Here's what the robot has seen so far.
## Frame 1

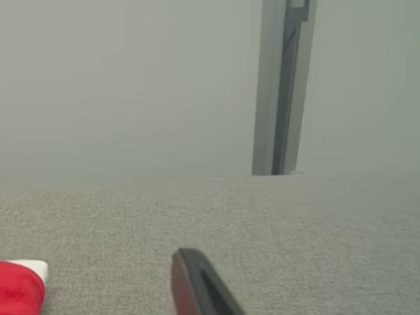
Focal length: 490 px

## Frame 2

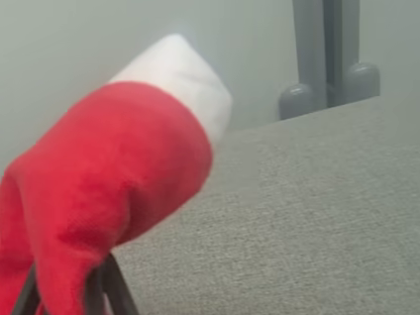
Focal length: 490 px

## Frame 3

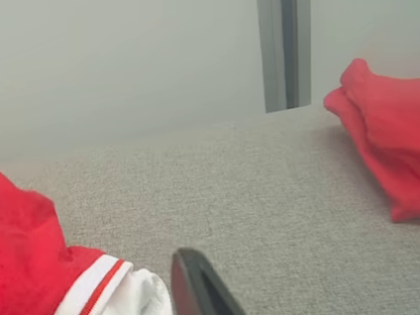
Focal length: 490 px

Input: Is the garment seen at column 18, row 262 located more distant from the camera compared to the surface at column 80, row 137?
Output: no
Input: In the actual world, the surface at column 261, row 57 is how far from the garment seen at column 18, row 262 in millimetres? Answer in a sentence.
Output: The distance from the surface at column 261, row 57 to the garment seen at column 18, row 262 is 630 millimeters.
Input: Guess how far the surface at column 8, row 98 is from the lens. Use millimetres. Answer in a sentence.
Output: The surface at column 8, row 98 is at a depth of 751 millimeters.
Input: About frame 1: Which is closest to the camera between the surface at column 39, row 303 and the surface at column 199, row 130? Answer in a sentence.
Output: Of the surface at column 39, row 303 and the surface at column 199, row 130, the camera is closer to the surface at column 39, row 303.
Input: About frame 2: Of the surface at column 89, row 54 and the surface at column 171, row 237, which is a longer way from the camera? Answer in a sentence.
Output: Between the surface at column 89, row 54 and the surface at column 171, row 237, the one lying at greater depth is the surface at column 89, row 54.
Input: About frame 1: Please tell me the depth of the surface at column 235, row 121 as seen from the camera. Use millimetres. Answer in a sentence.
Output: The scene depth at the surface at column 235, row 121 is 794 millimeters.
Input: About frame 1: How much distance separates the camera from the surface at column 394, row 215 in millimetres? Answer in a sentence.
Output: Relative to the camera, the surface at column 394, row 215 sits at a depth of 431 millimeters.
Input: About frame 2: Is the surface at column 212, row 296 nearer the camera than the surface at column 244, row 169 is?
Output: yes
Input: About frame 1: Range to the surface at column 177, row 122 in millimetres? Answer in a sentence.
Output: Seen from the camera, the surface at column 177, row 122 lies at a depth of 785 millimeters.
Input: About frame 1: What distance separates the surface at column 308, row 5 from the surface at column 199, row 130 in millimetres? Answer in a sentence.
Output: From the surface at column 308, row 5 to the surface at column 199, row 130 it is 219 millimeters.
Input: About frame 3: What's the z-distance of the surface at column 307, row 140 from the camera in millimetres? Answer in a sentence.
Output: The scene depth at the surface at column 307, row 140 is 427 millimeters.
